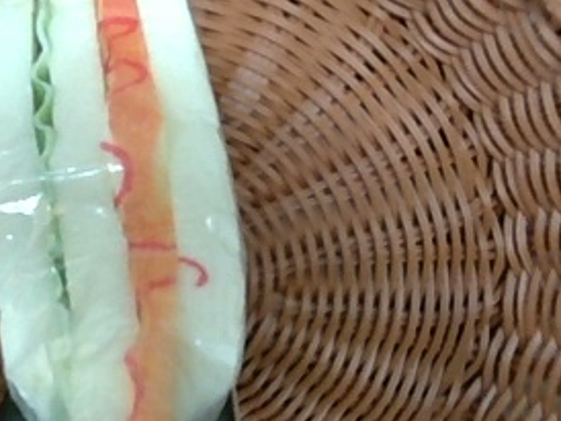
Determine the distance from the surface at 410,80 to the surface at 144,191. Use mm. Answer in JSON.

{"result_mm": 121}

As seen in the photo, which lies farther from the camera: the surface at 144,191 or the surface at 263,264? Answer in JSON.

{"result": "surface at 263,264"}

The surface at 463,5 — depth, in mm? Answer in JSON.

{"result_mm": 221}

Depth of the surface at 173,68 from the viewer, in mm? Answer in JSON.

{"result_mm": 155}

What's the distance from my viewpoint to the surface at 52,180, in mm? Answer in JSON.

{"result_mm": 146}

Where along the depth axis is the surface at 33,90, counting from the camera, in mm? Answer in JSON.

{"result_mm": 151}

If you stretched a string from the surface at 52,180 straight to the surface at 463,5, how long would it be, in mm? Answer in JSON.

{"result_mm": 130}

